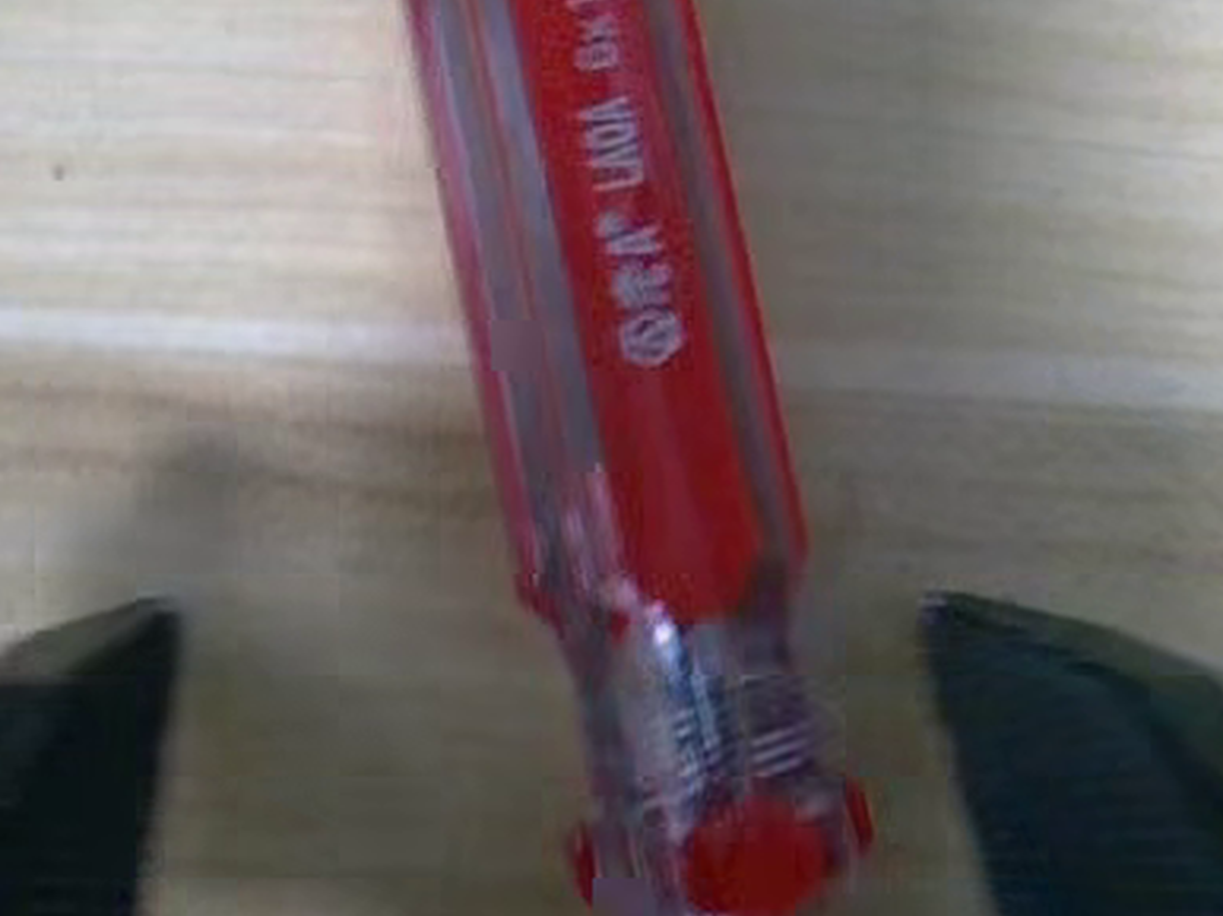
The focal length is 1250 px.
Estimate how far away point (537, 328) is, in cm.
9.7
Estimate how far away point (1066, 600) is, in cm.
10.8
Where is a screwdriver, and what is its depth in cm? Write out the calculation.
Pixel: (647, 492)
Edge pixels: (518, 575), (799, 514)
Size in the image = √((799 - 518)² + (575 - 514)²) = 288 px
Actual size ≈ 2.2 cm
Distance = focal length × actual size / size in the image = 1250 × 2.2 / 288 = 9.5 cm
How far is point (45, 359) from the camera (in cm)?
11.1
